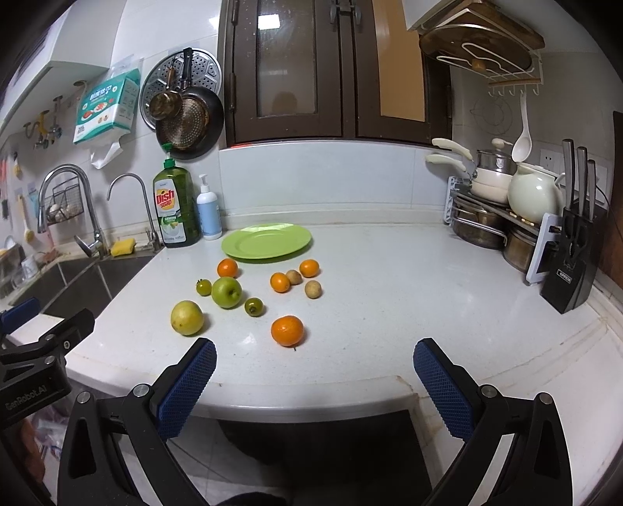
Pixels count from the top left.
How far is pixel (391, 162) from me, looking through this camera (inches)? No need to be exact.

That's 25 in.

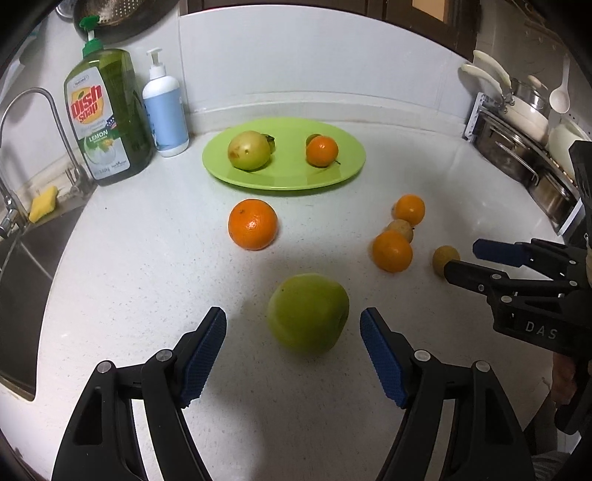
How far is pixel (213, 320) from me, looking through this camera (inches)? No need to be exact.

That's 4 in.

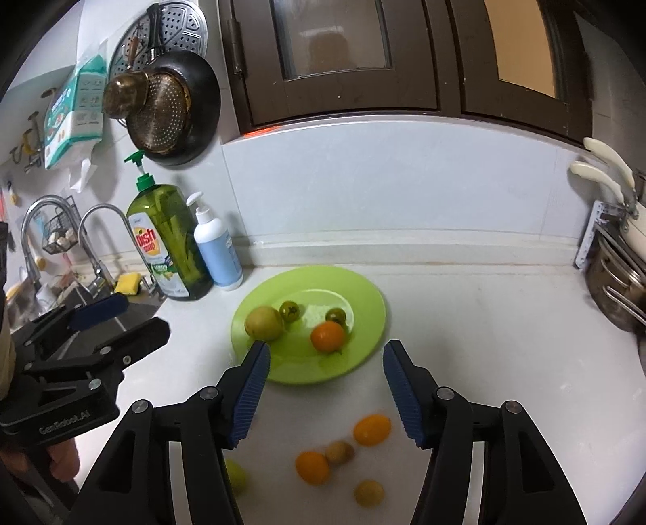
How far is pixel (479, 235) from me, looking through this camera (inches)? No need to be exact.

That's 15 in.

